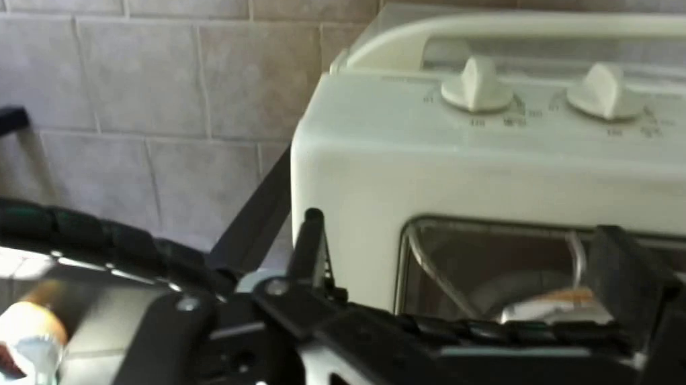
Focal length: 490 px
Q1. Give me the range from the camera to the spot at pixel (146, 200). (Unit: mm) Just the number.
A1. 946

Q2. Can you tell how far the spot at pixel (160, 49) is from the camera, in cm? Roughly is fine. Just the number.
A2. 82

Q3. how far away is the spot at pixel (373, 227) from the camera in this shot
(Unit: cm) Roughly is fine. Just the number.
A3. 32

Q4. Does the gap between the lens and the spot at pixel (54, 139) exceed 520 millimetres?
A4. yes

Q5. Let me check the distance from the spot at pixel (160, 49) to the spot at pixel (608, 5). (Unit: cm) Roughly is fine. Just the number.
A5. 69

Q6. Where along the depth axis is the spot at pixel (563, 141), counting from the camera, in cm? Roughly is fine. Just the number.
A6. 31

